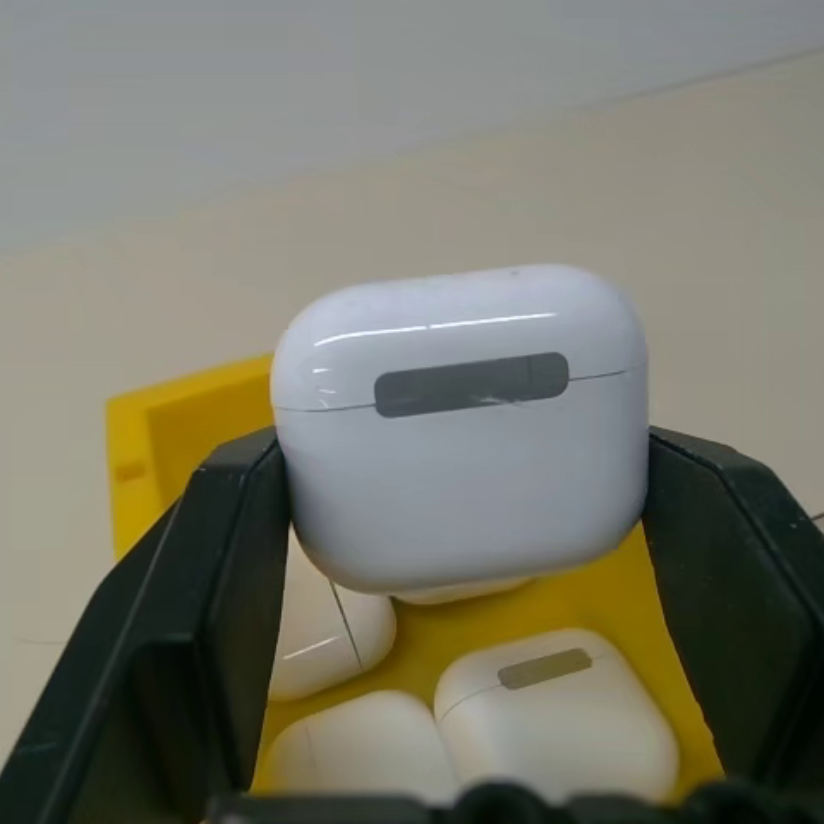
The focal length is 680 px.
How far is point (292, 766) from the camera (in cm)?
16.1
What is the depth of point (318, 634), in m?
0.191
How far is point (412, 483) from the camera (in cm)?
8.7
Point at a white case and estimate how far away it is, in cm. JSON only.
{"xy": [460, 412], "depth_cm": 8.5}
